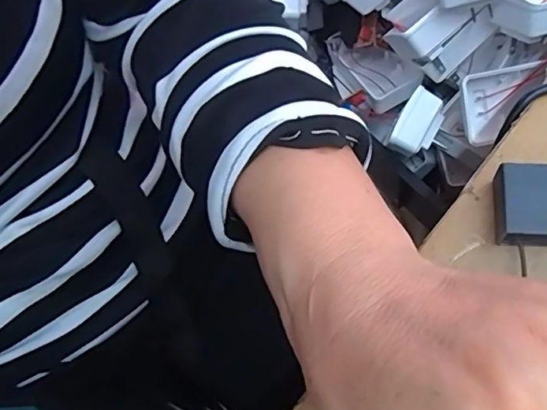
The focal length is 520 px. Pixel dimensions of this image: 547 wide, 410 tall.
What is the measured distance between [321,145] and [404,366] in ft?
0.312

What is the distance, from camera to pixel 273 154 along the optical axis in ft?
0.643

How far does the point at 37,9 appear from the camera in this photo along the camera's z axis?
0.227m

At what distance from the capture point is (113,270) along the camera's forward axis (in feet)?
1.125

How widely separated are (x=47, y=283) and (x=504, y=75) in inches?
13.49

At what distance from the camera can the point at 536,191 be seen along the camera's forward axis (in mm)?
185

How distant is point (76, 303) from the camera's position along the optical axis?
33.8 centimetres

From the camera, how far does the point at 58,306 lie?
1.094 feet

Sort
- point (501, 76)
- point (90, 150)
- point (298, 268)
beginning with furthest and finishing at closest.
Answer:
point (501, 76), point (90, 150), point (298, 268)

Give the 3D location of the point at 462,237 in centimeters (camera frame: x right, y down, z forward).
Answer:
(7.7, 1.3, 20.2)

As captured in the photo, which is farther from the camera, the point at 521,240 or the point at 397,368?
the point at 521,240

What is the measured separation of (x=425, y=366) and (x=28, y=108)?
206 mm

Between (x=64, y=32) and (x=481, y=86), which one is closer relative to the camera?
(x=64, y=32)

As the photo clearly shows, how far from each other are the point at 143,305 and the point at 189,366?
0.232ft

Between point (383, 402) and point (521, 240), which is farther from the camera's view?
point (521, 240)

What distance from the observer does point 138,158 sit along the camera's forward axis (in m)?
0.340

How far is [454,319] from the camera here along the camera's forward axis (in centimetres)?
12.8

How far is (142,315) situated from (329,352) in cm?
25.1

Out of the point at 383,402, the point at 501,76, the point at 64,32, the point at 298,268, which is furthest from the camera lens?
the point at 501,76

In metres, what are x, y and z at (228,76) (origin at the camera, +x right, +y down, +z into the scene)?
(-0.017, -0.054, 0.228)

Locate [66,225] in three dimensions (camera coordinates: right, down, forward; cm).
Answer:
(-11.4, 1.2, 32.0)

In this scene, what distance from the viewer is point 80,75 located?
27.1 centimetres

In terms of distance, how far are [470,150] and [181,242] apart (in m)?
0.253
